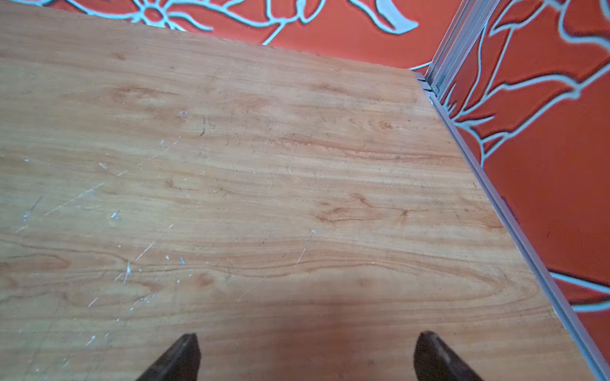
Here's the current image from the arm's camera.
Work out how far the surface at (559, 334) is from the camera's viewpoint. A rough figure will do. Say it as you would aloud.
Answer:
nineteen centimetres
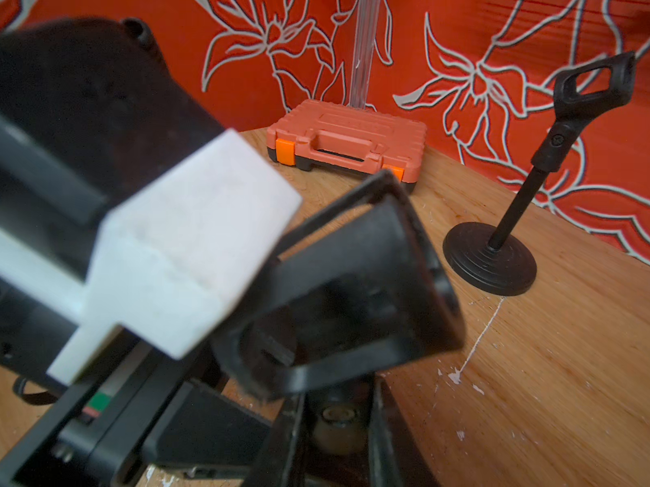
Work out how far the surface at (646, 100) is from the camera's viewpoint. A rough figure will do. Say it as you would aloud.
Answer:
thirty-four centimetres
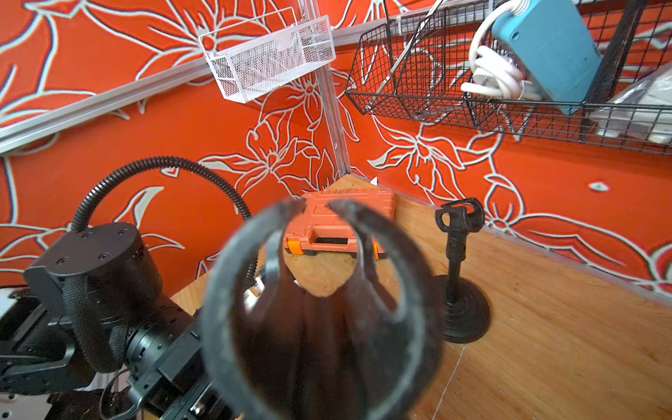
Work out how far the surface at (122, 345) is from the camera's viewpoint. A rough figure will do. Say it as you would aloud.
Answer:
twenty centimetres
